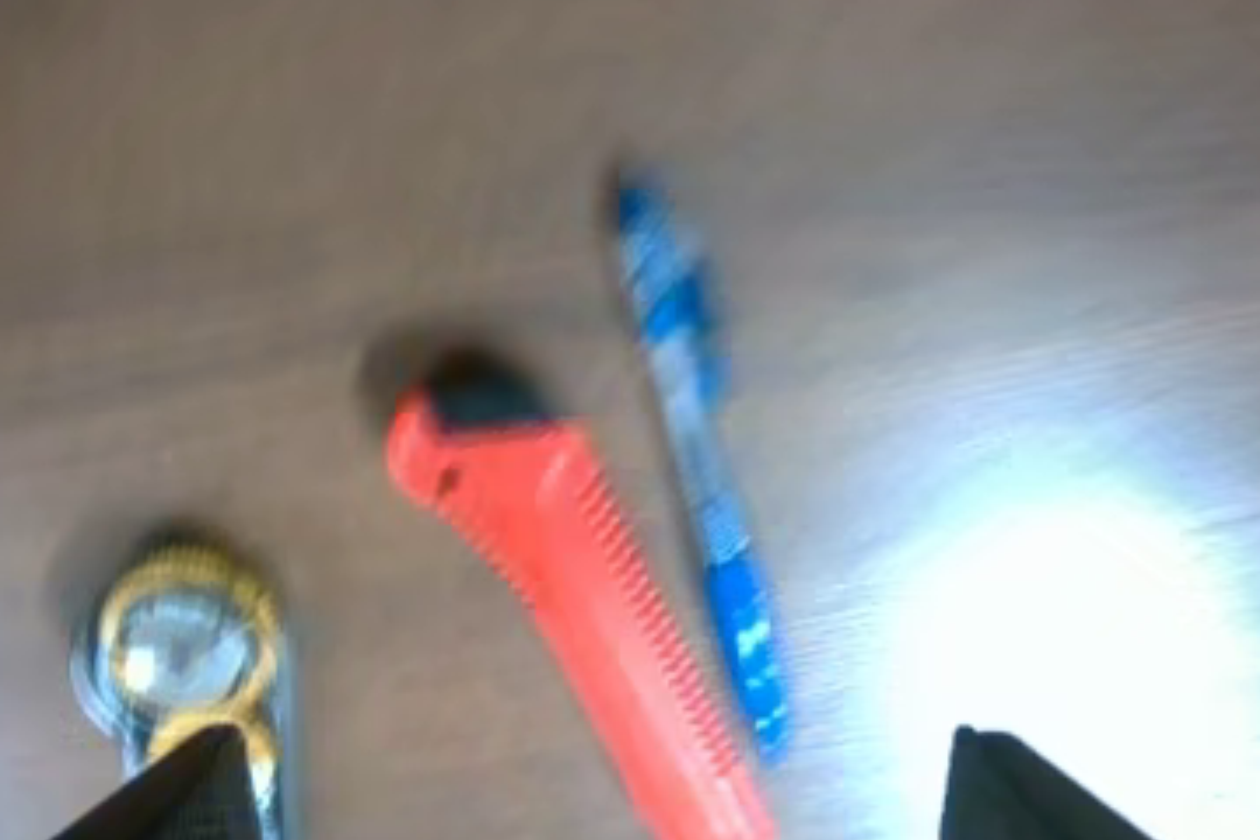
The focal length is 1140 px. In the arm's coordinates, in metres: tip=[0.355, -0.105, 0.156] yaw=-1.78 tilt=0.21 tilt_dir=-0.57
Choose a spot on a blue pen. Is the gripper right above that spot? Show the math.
Blue pen: at (663, 253)
Spot straight below the gripper: (558, 354)
Error right in the image ≈ 0.023 m
Error up in the image ≈ 0.023 m
Image right, in the arm's axes = (cos(yaw), sin(yaw)) = (cos(-1.78), sin(-1.78)) = (-0.208, -0.978)
Image up, in the arm's axes = (-sin(yaw), cos(yaw)) = (0.978, -0.208)
Move = error right × image right + error up × image up = 0.023 × (-0.208, -0.978) + 0.023 × (0.978, -0.208) = (0.018, -0.027) m
Goal = tip + move = (0.355, -0.105) + (0.018, -0.027) = (0.373, -0.132) m
Length of the move = √(0.018² + (-0.027)²) = 0.032 m
Lined up (within 0.02 m)? 0.032 ≥ 0.02, so no
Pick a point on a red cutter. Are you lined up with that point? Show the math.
Red cutter: at (491, 460)
Spot straight below the gripper: (558, 354)
Error right in the image ≈ -0.014 m
Error up in the image ≈ -0.019 m
Image right, in the arm's axes = (cos(yaw), sin(yaw)) = (cos(-1.78), sin(-1.78)) = (-0.208, -0.978)
Image up, in the arm's axes = (-sin(yaw), cos(yaw)) = (0.978, -0.208)
Move = error right × image right + error up × image up = -0.014 × (-0.208, -0.978) + (-0.019) × (0.978, -0.208) = (-0.016, 0.018) m
Goal = tip + move = (0.355, -0.105) + (-0.016, 0.018) = (0.339, -0.087) m
Length of the move = √((-0.016)² + 0.018²) = 0.024 m
Lined up (within 0.02 m)? 0.024 ≥ 0.02, so no
